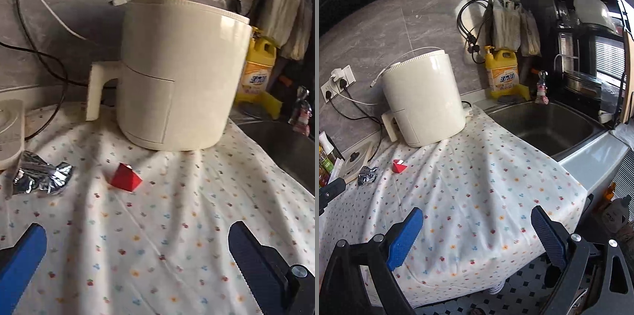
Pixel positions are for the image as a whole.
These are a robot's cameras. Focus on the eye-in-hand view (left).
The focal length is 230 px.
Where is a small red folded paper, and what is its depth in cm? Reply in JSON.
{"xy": [124, 177], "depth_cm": 31.2}
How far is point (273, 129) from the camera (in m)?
0.614
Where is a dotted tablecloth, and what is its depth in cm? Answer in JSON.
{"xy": [136, 257], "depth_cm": 24.2}
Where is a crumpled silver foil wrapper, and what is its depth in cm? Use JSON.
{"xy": [43, 177], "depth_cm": 29.0}
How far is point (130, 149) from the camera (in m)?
0.395
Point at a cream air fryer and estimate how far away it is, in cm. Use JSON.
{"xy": [177, 78], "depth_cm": 31.1}
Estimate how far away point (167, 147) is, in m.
0.387
